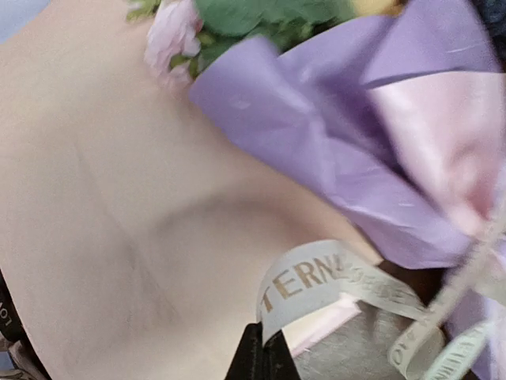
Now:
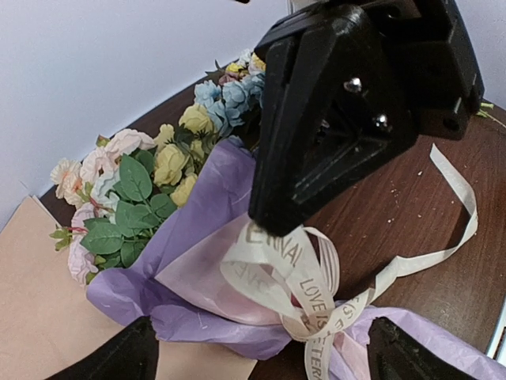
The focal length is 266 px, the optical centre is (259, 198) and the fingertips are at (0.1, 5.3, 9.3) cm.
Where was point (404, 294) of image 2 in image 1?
out of view
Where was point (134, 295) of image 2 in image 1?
[319, 104]
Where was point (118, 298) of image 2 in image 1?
[282, 98]
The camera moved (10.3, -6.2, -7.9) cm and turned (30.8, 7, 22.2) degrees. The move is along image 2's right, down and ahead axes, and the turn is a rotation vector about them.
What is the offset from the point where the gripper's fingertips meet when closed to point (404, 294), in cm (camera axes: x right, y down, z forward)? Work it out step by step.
Match in image 1: out of view, so can't triangulate
Depth ~ 24.4 cm
Right of the camera ~ 15.5 cm
Down from the camera ~ 10.2 cm
Offset = (right, down, depth) - fingertips = (15.5, 10.2, 24.4) - (0.1, 5.3, 9.3) = (15.4, 4.9, 15.1) cm
Would closing now pinch that exact spot? no
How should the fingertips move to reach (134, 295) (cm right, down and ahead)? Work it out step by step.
Match in image 1: (319, 104)
Lens distortion: too large to triangulate
Depth ~ 18.6 cm
Right of the camera ~ -10.0 cm
Down from the camera ~ 7.7 cm
Offset = (right, down, depth) - fingertips = (-10.0, 7.7, 18.6) - (0.1, 5.3, 9.3) = (-10.1, 2.4, 9.3) cm
Would closing now pinch that exact spot? no
